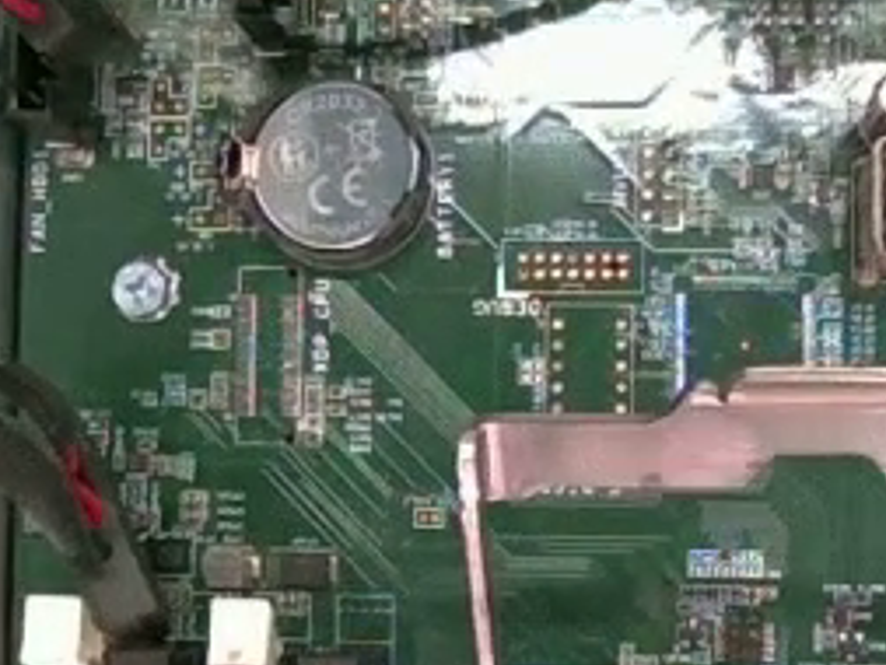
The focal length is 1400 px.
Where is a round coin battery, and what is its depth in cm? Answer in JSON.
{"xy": [341, 162], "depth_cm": 16.3}
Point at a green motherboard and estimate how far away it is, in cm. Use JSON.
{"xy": [485, 278], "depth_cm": 16.8}
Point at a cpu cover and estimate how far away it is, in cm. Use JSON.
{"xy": [831, 439], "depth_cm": 11.2}
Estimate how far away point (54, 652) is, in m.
0.150
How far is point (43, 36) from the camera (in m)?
0.151
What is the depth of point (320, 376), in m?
0.168
